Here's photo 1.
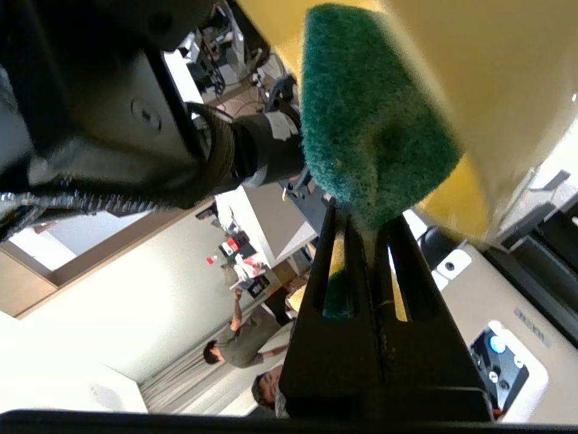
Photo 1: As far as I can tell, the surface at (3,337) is 3.10 m from the camera.
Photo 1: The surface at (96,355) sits 3.86 m from the camera.
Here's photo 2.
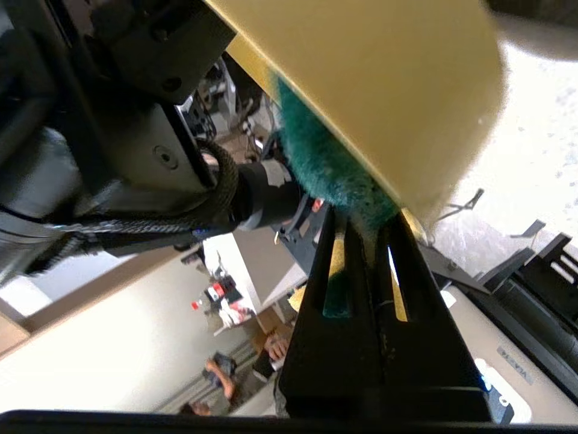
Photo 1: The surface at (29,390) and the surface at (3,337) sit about 0.44 m from each other.
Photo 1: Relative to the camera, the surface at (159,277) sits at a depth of 3.81 m.
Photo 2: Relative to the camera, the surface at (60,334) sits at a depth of 3.31 m.
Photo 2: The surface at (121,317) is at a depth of 3.57 m.
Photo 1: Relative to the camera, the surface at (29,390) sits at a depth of 3.09 m.
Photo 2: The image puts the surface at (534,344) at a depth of 0.38 m.
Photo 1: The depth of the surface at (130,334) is 3.94 m.
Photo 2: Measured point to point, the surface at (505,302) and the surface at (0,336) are 3.56 m apart.
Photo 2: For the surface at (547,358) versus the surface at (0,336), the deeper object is the surface at (0,336).
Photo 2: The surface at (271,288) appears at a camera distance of 1.69 m.
